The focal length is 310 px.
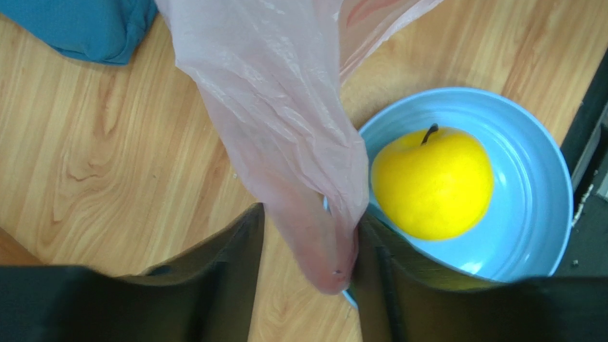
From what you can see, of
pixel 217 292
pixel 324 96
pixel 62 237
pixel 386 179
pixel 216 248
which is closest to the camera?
pixel 217 292

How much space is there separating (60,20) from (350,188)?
0.730ft

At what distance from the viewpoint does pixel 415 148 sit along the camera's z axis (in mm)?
199

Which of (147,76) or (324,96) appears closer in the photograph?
(324,96)

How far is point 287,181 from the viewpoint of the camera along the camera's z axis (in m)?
0.129

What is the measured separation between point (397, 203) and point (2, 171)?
0.995ft

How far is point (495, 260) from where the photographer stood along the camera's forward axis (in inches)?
10.60

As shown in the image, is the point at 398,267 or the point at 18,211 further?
the point at 18,211

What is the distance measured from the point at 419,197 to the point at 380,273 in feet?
0.406

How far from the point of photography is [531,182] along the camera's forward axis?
0.257 m

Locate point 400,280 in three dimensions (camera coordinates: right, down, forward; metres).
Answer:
(0.021, 0.024, 0.067)

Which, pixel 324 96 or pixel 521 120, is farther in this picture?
pixel 521 120

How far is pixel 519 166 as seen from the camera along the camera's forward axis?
0.838 feet

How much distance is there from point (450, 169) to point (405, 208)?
0.118ft

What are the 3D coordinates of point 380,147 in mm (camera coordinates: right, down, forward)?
(60, -18, 245)

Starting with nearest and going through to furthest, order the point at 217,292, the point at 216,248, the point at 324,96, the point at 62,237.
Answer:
the point at 217,292, the point at 216,248, the point at 324,96, the point at 62,237

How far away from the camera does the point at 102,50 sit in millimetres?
211

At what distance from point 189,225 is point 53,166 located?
116 mm

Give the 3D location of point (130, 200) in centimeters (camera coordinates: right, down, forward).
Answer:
(-14.2, 2.4, 25.6)

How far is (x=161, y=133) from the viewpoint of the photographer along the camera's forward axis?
250mm

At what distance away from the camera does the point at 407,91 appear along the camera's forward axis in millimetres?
254

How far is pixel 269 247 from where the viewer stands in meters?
0.265
